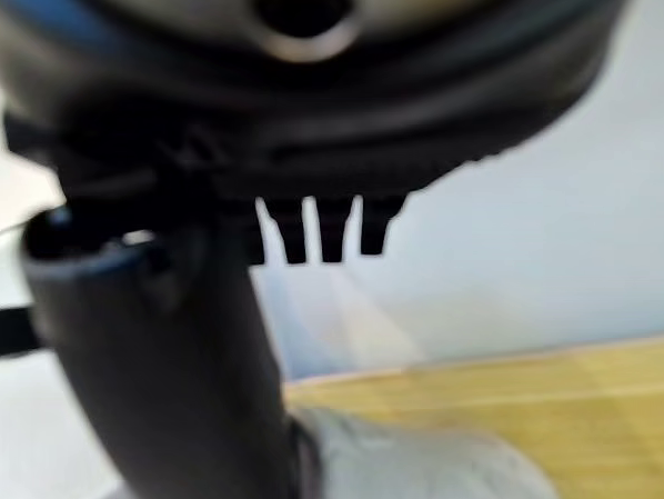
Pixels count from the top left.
Depth reading at pixel 379,358?
=> 216 mm
i need the depth for pixel 237,366
=> 70 mm
Pixel 550,419 or pixel 600,101: which one is farther away from the camera?
=> Pixel 600,101
What's the depth to pixel 478,115?
=> 48 mm
Is distance camera to pixel 426,498 smaller than 50 mm? Reply YES or NO.
=> NO
